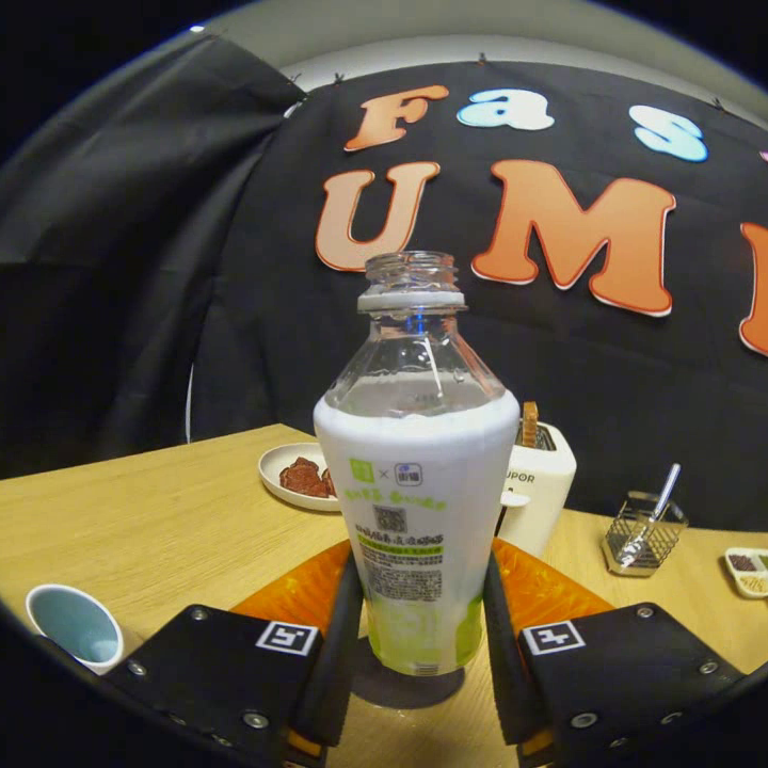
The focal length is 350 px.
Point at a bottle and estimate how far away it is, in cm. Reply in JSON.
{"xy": [418, 412], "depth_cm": 8.0}
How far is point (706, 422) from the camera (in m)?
0.42
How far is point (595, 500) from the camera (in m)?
0.50
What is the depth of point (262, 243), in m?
0.77
